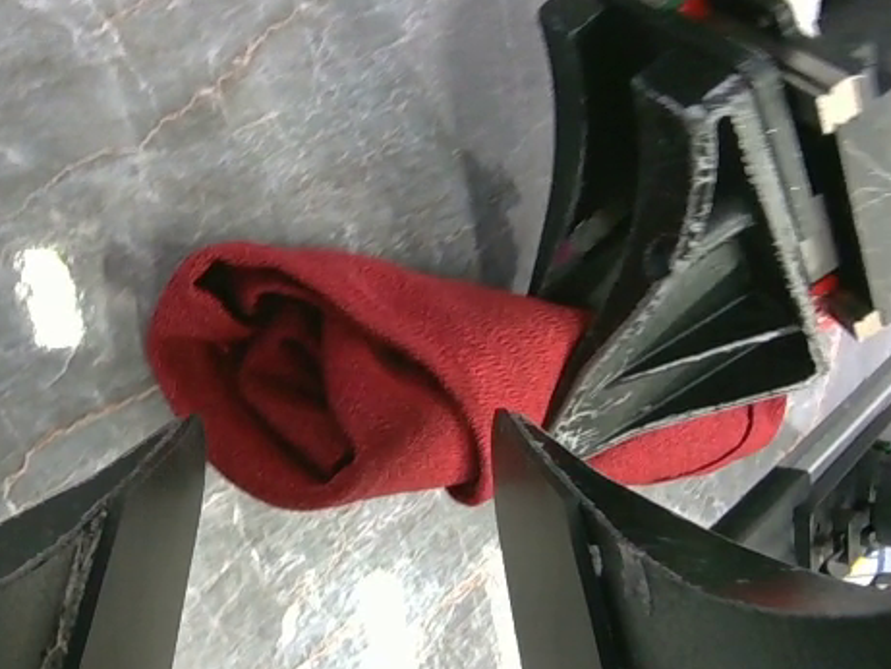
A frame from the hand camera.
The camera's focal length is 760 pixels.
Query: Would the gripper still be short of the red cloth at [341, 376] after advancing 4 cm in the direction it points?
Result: No.
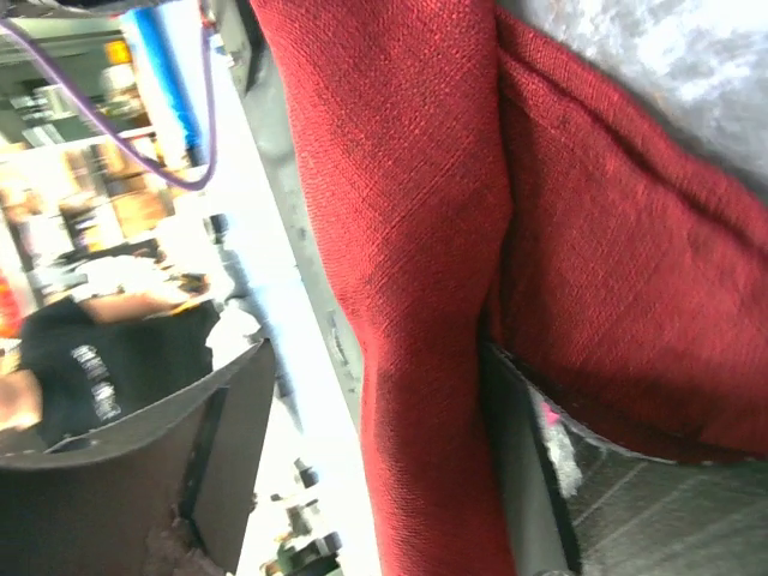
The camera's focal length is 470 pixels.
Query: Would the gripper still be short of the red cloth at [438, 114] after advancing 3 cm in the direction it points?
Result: No.
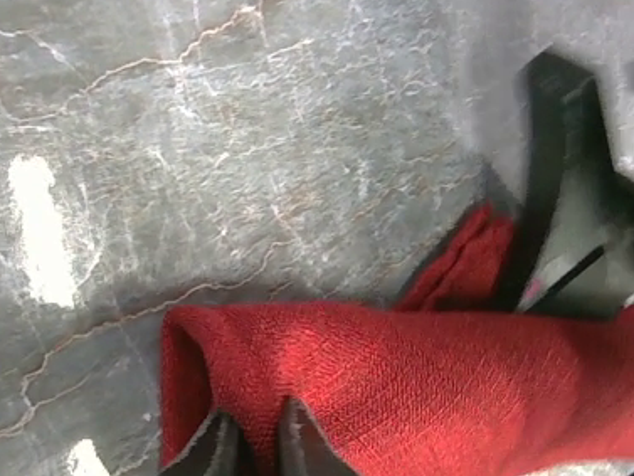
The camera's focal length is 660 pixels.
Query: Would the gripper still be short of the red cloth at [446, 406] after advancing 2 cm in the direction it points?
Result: No.
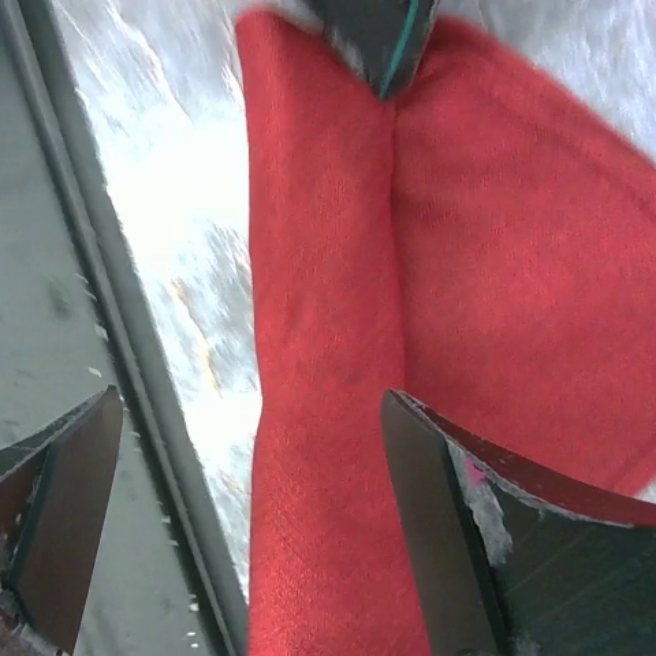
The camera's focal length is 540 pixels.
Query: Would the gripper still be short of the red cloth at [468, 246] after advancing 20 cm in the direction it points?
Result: No.
